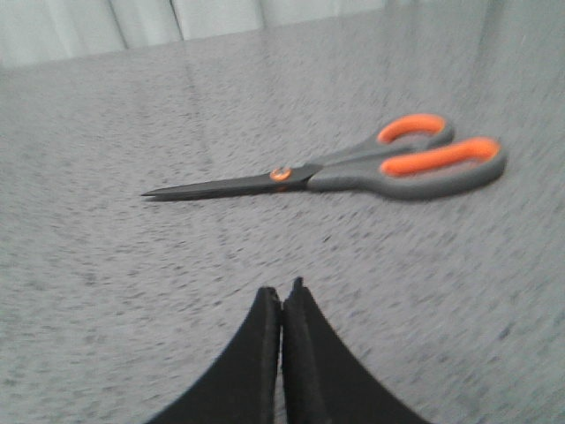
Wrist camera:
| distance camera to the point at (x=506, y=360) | 146 mm. |
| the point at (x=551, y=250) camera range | 183 mm. |
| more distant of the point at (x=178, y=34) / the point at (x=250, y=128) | The point at (x=178, y=34). |
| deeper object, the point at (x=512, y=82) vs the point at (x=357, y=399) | The point at (x=512, y=82). |
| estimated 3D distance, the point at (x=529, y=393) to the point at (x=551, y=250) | 71 mm. |
